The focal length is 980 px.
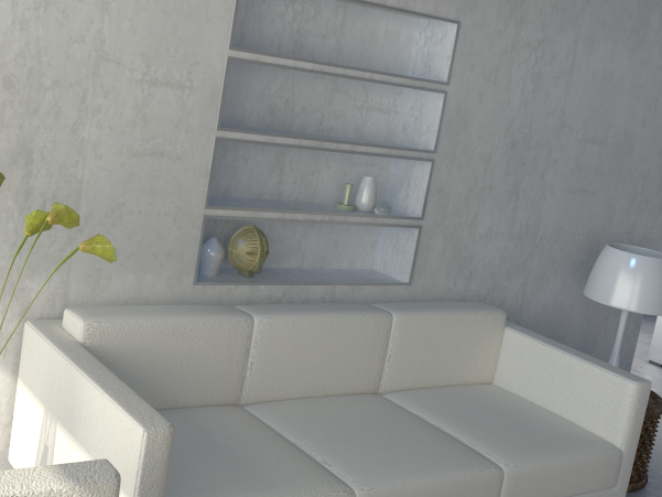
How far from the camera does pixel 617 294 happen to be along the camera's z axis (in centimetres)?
380

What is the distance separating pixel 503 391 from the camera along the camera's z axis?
12.0 feet

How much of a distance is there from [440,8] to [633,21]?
1077 millimetres

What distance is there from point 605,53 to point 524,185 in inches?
25.7

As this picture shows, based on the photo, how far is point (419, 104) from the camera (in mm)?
3664

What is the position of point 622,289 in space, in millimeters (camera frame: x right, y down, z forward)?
(1120, 155, 3796)

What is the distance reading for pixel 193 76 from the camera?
9.66ft

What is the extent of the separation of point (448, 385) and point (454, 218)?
630 mm

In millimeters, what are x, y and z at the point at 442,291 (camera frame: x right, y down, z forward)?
(430, 166, 3806)

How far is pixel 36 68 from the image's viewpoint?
266 cm

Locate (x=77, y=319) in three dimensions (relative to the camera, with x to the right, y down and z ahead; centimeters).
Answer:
(-71, 20, 271)

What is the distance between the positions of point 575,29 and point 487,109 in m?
0.54

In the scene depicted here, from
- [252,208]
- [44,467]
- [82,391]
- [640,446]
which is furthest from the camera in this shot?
[640,446]

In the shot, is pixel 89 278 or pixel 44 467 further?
pixel 89 278

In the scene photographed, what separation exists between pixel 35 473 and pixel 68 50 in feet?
4.24

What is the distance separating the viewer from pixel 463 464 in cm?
289

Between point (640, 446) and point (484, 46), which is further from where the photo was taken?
point (640, 446)

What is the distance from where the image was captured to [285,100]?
3416 millimetres

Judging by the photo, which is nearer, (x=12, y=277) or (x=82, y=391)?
(x=82, y=391)

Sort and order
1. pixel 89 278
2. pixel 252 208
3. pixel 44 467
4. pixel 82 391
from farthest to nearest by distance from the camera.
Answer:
pixel 252 208, pixel 89 278, pixel 82 391, pixel 44 467

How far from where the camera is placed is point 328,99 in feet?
11.6

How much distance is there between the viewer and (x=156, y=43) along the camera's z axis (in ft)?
9.33

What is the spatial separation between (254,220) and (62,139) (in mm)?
897
